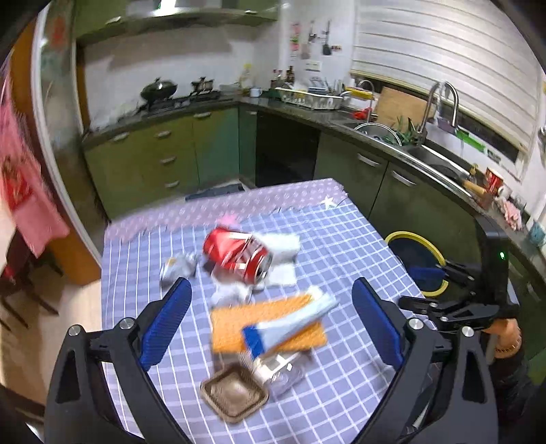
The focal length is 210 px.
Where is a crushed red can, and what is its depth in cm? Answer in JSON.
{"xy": [239, 253], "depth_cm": 33.2}
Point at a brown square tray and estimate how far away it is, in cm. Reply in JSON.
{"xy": [232, 392], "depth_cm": 21.5}
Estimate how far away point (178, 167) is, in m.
1.539
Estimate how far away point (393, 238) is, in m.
0.542
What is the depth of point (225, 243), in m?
0.343
